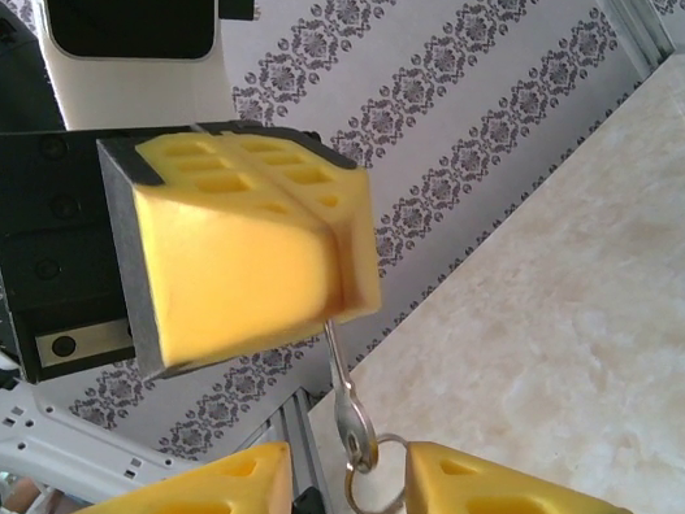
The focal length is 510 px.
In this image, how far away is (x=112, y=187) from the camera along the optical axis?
109 mm

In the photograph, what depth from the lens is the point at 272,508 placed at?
7.0 centimetres

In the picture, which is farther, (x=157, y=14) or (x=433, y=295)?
(x=433, y=295)

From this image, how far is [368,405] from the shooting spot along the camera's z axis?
63.3cm

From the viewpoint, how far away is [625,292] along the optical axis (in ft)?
1.53

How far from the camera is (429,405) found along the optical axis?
0.55m

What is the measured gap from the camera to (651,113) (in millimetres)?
636

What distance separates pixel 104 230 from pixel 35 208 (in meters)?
0.02

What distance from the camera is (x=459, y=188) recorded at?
2.512 feet

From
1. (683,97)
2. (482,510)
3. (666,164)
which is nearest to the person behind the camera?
(482,510)

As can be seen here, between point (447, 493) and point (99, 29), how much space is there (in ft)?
0.44

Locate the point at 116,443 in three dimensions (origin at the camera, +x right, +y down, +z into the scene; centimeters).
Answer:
(-19.4, 16.0, 43.2)

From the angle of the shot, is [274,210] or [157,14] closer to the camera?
[274,210]

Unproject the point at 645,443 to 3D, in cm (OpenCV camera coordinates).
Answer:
(21.7, 13.4, 35.8)

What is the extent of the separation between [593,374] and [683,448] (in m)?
0.10

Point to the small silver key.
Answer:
[350,414]

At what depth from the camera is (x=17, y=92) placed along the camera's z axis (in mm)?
187
